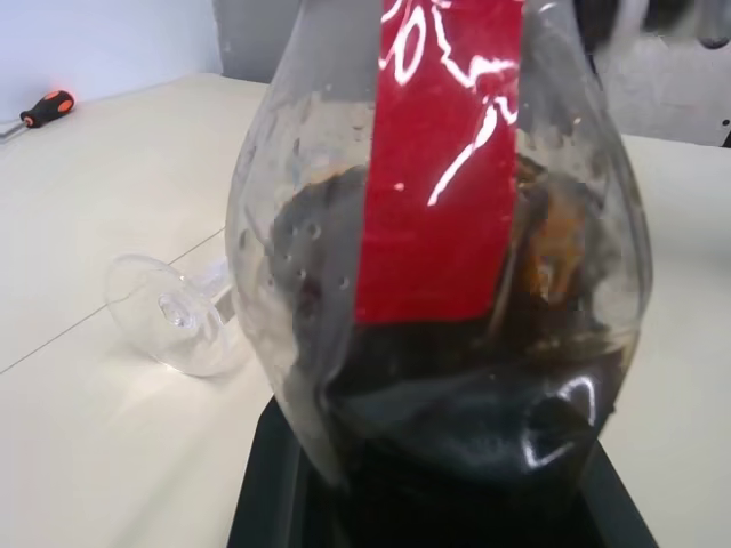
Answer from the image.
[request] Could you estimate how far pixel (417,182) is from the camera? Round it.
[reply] It's about 7 cm away.
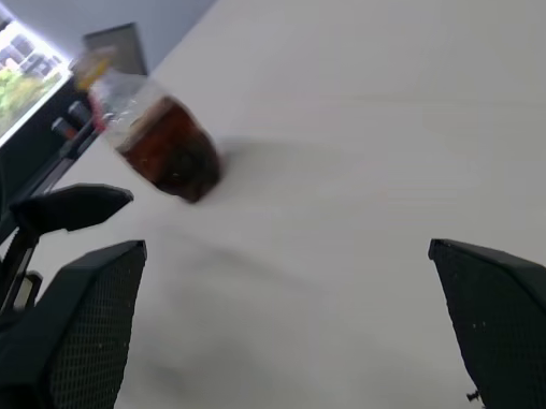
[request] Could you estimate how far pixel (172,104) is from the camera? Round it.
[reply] It's about 35 cm away.
